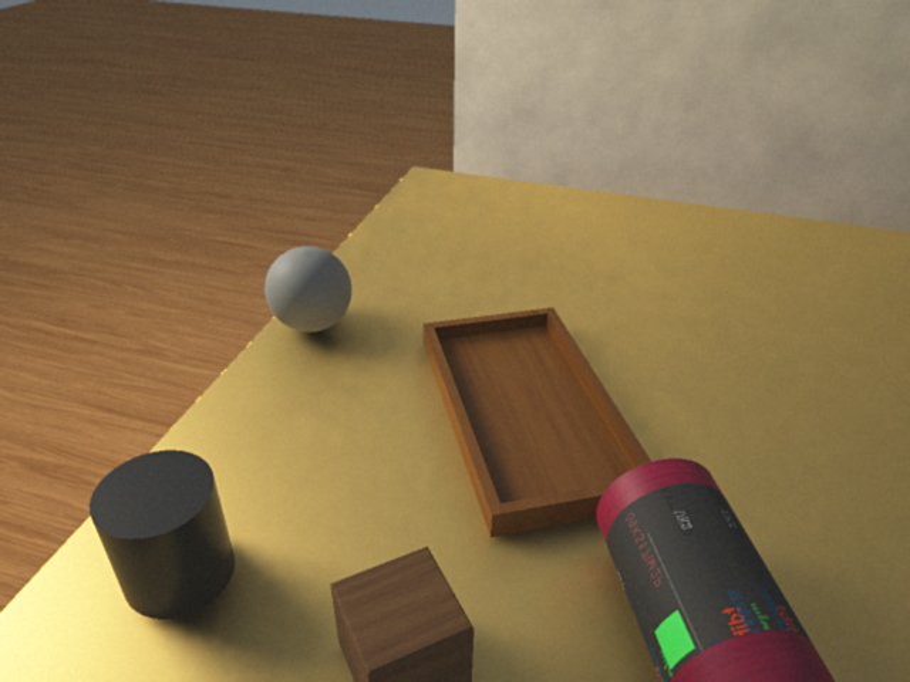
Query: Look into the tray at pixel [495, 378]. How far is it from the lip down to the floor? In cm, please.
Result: 1.0
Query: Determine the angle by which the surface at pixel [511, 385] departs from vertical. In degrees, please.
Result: 90
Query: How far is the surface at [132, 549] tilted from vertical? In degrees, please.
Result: 0
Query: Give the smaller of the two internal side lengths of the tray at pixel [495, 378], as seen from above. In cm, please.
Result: 7.8
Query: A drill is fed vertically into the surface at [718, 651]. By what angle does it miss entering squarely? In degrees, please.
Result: 33
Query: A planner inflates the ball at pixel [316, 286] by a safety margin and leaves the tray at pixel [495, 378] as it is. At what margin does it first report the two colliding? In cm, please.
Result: 5.1
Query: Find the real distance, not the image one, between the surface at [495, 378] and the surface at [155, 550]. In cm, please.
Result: 21.9
